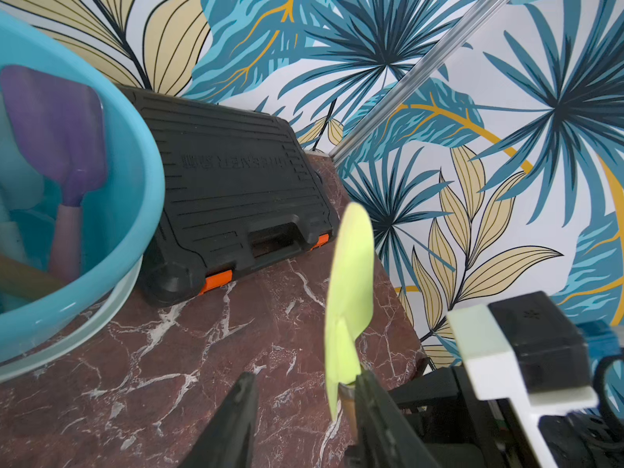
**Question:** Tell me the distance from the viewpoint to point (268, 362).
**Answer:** 38.6 centimetres.

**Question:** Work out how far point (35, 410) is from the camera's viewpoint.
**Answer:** 22.3 centimetres.

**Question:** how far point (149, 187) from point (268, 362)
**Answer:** 29.3 centimetres.

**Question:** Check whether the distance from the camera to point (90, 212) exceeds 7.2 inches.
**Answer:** Yes.

